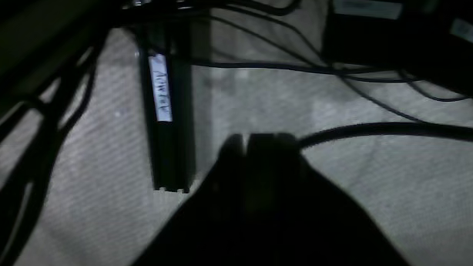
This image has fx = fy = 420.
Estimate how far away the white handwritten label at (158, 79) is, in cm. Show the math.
True span: about 9.6 cm
Edges: (156, 55), (164, 121)
Span in pixels = sqrt((164 - 156)^2 + (121 - 55)^2) = 66 px
Depth = focal length * true span / span in pixels = 420 * 9.6 / 66 = 61.1 cm
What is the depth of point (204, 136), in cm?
67.3
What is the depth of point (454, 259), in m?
0.790
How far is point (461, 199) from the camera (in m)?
0.708
